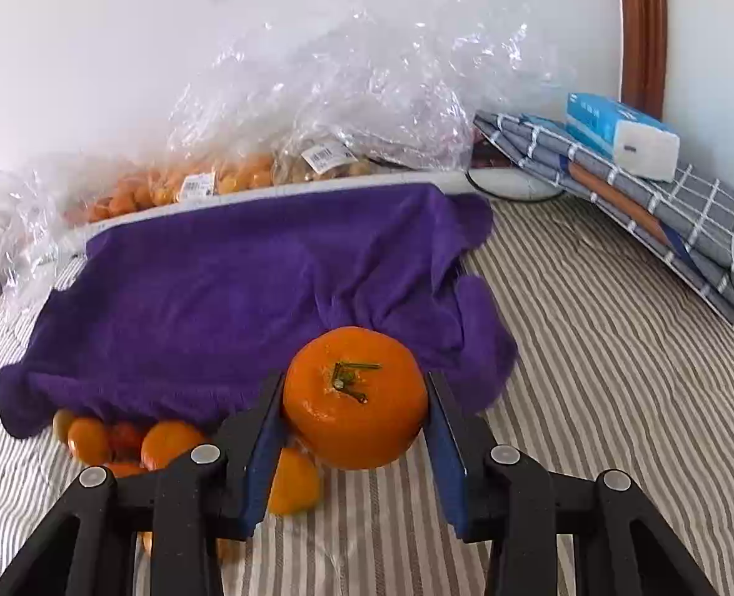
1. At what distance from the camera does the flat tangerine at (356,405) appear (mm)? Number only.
97
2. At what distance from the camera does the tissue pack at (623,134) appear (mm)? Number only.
294
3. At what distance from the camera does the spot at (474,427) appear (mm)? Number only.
89
